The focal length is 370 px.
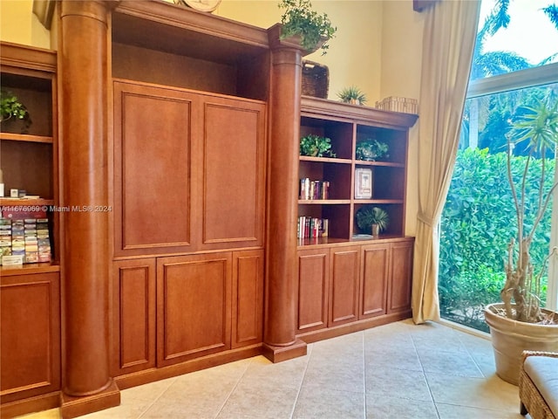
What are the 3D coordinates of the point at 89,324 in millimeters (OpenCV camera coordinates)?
(-1153, 697, 2252)

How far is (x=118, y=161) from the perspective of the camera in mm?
2396

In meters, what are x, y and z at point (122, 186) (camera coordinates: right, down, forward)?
(-1.02, -0.15, 2.42)

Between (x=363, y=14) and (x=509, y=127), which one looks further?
(x=363, y=14)

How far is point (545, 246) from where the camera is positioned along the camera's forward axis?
10.3ft

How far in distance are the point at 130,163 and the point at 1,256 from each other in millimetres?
930

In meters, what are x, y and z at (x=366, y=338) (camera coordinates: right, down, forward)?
(0.82, 1.20, 3.46)

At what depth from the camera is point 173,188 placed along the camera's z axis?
8.52 feet

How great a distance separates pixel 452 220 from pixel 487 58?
1.58 meters

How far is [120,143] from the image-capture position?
240 centimetres

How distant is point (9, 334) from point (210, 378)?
129cm

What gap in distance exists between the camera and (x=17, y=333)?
2.19m

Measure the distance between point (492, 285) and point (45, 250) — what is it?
3.77 metres

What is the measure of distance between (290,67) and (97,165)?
5.19 feet

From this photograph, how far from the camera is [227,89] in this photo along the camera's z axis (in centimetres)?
328

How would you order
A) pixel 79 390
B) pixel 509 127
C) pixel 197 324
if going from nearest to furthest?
pixel 79 390 → pixel 197 324 → pixel 509 127

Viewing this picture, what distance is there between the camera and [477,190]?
3.64 metres

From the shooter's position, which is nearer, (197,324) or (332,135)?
(197,324)

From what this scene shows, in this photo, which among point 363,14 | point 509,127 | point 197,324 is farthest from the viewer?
point 363,14

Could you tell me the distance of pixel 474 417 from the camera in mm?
2248

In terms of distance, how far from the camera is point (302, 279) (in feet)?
10.6

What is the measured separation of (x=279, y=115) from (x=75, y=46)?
142 centimetres
